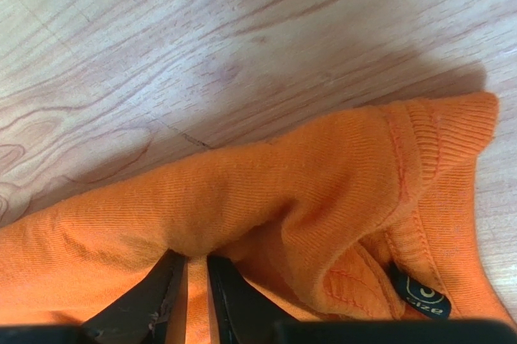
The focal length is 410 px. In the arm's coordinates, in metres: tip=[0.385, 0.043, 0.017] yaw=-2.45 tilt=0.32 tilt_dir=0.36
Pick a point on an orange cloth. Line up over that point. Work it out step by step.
Orange cloth: pixel (335, 199)
Where the gripper would land: (200, 245)
Error right in the picture: about 0.039 m
Error up in the picture: about 0.046 m
Picture right, in the arm's axes = (cos(yaw), sin(yaw)) = (cos(-2.45), sin(-2.45)) = (-0.770, -0.638)
Picture up, in the arm's axes = (-sin(yaw), cos(yaw)) = (0.638, -0.770)
Move = error right * picture right + error up * picture up = 0.039 * (-0.770, -0.638) + 0.046 * (0.638, -0.770) = (-0.001, -0.060) m
Goal = tip + move = (0.385, 0.043) + (-0.001, -0.060) = (0.384, -0.017) m
Length of the move = sqrt((-0.001)^2 + (-0.060)^2) = 0.060 m
Lined up before the move (within 0.02 m)? 0.060 >= 0.02, so no
